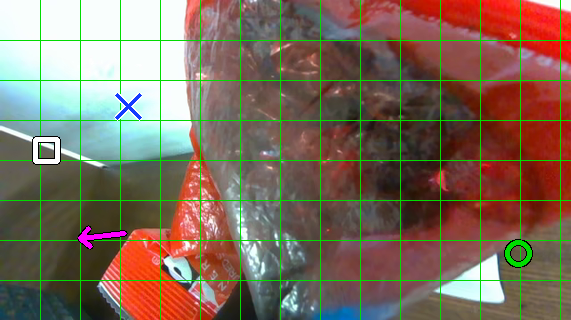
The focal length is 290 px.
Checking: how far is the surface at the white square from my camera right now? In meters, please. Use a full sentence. The depth at the surface at the white square is 0.593 metres.
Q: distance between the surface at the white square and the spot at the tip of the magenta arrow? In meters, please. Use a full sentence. Measured in 3D, the distance from the surface at the white square to the spot at the tip of the magenta arrow is 0.196 metres.
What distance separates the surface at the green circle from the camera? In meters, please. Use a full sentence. The camera sees the surface at the green circle at a depth of 0.169 metres.
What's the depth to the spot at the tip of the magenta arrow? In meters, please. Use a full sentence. The camera's distance to the spot at the tip of the magenta arrow comes out to 0.593 metres.
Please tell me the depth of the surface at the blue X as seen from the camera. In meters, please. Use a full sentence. From the viewpoint of this photo, the surface at the blue X is 0.382 metres away.
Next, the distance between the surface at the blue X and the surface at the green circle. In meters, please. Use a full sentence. As the crow flies, the surface at the blue X to the surface at the green circle is 0.424 metres.
